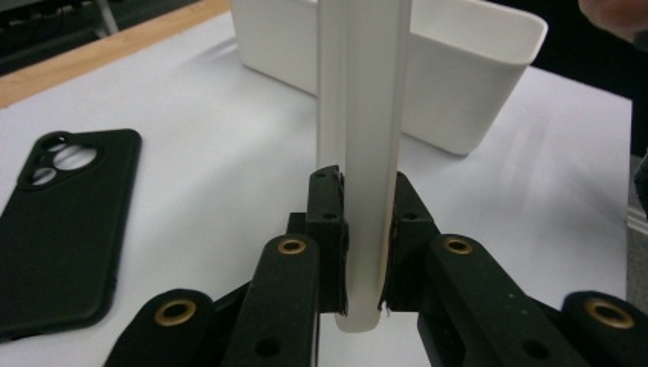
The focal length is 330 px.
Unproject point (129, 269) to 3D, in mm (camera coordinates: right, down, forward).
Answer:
(-122, 54, 206)

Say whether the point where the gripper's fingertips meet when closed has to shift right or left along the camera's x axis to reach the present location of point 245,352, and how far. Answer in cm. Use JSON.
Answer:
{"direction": "left", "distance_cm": 2.1}

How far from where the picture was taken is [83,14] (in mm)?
1764

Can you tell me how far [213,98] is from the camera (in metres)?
0.328

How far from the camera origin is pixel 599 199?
27.1cm

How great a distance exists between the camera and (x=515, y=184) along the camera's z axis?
0.276 meters

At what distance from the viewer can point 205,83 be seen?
13.57 inches

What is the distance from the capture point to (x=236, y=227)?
0.761ft

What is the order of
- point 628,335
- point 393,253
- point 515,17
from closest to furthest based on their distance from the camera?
point 628,335
point 393,253
point 515,17

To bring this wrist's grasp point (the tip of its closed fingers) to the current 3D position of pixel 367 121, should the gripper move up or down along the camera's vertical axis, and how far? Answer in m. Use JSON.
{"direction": "up", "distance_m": 0.019}

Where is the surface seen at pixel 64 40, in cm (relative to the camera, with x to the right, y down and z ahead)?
(-125.3, -69.3, 159.2)

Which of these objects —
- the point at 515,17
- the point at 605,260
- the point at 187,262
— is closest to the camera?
the point at 187,262

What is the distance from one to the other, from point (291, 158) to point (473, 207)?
0.150 meters

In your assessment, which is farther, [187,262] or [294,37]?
[294,37]

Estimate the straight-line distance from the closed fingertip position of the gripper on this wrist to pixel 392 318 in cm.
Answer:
11.5

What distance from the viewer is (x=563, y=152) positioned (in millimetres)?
307

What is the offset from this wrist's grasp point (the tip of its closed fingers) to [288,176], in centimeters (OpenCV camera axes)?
(-3.8, -1.3, 15.3)

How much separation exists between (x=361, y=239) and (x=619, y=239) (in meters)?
0.273

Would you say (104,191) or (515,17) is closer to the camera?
(104,191)

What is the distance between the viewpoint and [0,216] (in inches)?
8.44

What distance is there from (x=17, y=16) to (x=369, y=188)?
227.5cm

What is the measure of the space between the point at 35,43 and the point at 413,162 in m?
2.018

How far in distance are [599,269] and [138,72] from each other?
446mm

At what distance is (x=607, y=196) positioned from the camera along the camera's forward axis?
0.274 meters

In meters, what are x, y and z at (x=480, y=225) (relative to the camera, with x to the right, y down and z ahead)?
(0.117, 0.031, 0.247)

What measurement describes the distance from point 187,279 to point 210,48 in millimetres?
295

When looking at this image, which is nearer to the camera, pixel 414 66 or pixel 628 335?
pixel 628 335
